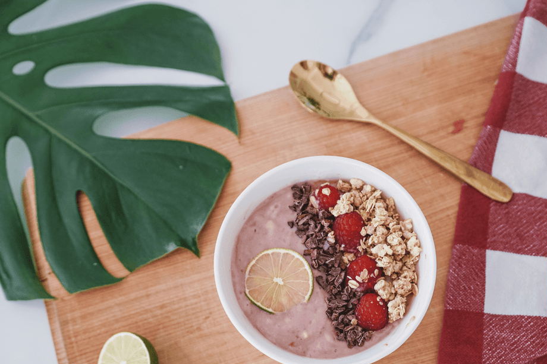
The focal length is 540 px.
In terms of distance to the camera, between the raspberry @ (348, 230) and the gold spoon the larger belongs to the gold spoon.
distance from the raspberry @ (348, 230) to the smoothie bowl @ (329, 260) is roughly 23 millimeters
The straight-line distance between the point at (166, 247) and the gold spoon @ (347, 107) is 164 millimeters.
